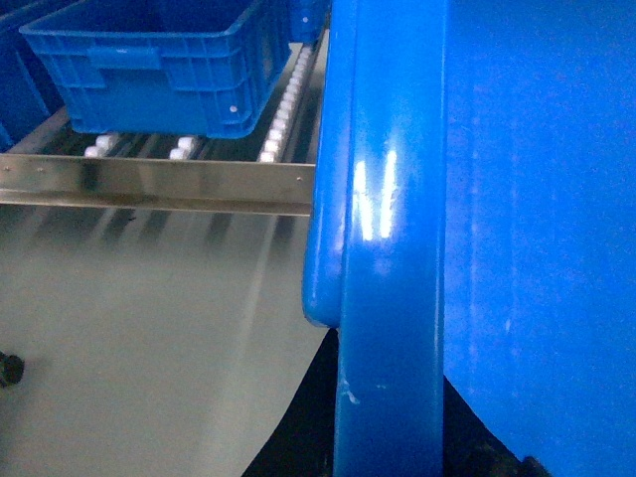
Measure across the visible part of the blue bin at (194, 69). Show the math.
Real size: about 41.5 cm
Edges: (49, 69), (282, 69)
Size in pixels = 282 - 49 = 233 px
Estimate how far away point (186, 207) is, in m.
0.686
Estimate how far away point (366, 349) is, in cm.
6.4
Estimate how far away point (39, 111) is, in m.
0.700
